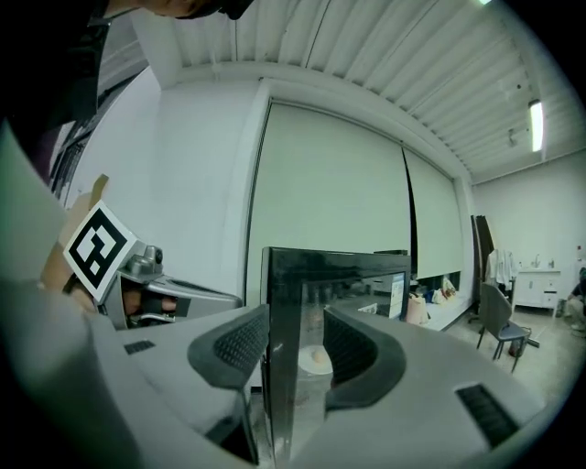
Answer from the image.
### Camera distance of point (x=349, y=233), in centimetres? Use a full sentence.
Point (x=349, y=233) is at a depth of 112.8 cm.

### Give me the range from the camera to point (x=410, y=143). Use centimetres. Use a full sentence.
The camera depth at point (x=410, y=143) is 138.9 cm.

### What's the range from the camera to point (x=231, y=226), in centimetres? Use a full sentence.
From where the picture was taken, point (x=231, y=226) is about 76.6 cm away.

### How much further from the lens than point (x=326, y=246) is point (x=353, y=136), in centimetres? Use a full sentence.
Along the optical axis, point (x=353, y=136) is offset behind point (x=326, y=246) by 18.3 cm.

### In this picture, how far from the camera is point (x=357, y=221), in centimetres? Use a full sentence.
The range from the camera to point (x=357, y=221) is 116.0 cm.

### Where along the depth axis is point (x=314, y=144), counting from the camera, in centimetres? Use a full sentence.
The distance from the camera to point (x=314, y=144) is 112.4 cm.

